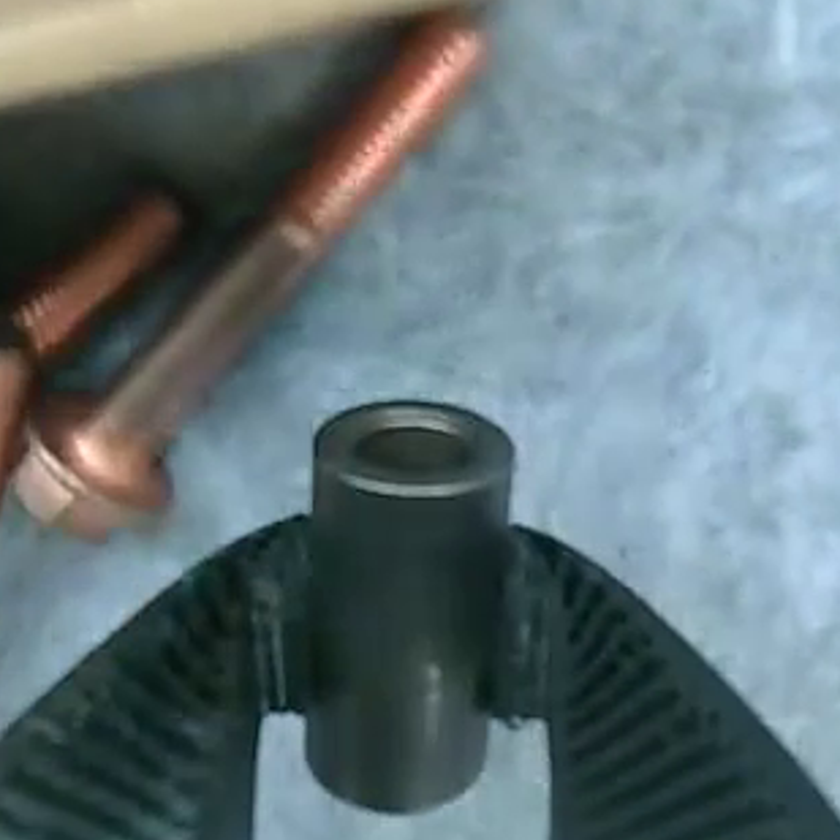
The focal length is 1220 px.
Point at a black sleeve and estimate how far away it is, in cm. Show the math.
Position in the image: (403, 602)
Edges: (387, 810), (429, 402)
Size in pixels = sqrt((429 - 387)^2 + (810 - 402)^2) = 410 px
Physical size: about 4.0 cm
Depth = focal length * physical size / size in pixels = 1220 * 4.0 / 410 = 11.9 cm
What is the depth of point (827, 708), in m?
0.159
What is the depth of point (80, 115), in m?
0.144
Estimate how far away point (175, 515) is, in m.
0.158
